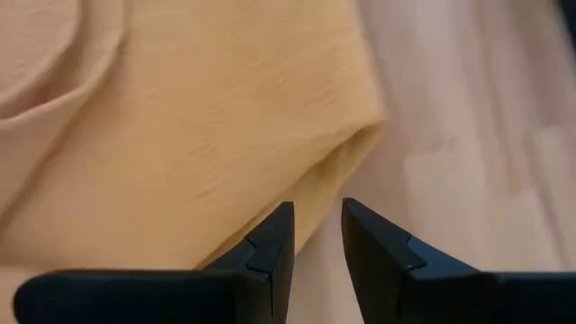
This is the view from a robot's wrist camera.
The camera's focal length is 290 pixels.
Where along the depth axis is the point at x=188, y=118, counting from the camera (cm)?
17.5 cm
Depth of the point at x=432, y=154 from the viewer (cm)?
19.2 cm
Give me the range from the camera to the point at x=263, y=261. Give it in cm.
6.1 cm
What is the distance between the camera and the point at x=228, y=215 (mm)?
168 mm
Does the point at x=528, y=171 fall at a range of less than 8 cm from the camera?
no
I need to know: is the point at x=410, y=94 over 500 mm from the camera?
no
